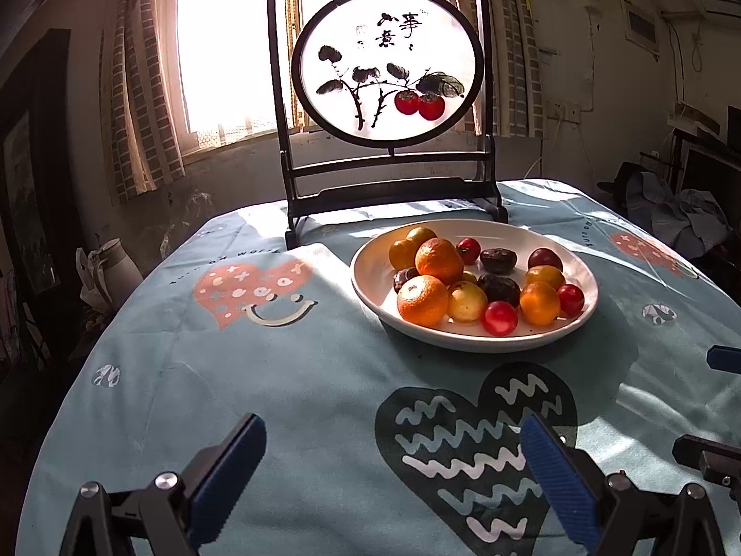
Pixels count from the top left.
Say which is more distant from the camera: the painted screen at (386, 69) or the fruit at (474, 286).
The painted screen.
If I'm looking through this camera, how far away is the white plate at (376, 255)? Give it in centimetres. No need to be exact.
~36 centimetres.
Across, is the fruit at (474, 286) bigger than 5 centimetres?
Nope.
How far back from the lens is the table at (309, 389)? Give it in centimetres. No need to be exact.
~23 centimetres.
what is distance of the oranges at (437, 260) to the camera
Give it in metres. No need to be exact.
~0.27 metres.
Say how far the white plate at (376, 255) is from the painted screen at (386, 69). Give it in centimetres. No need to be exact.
~32 centimetres.
